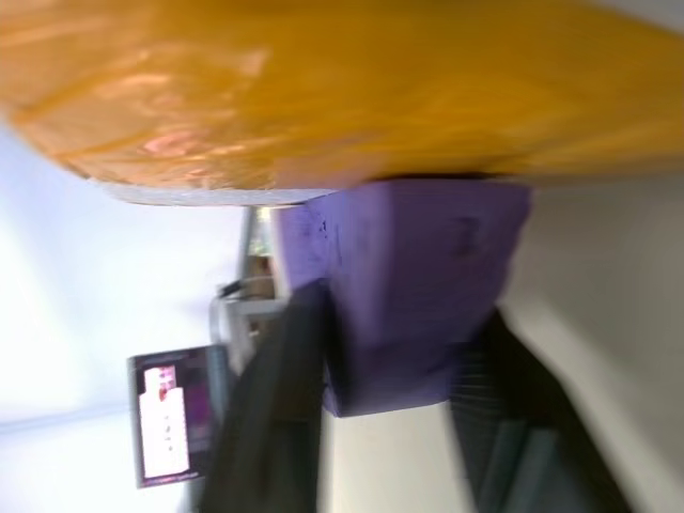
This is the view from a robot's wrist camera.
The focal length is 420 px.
Estimate the distance between the camera and point [561, 67]. No need to be exact.
Answer:
4 centimetres
Give an estimate of the distance between point [577, 57] and point [486, 229]. No need to be exact.
Answer:
3 centimetres
So how far away from us is point [555, 119] in this picture? No need to be exact.
Answer:
5 centimetres
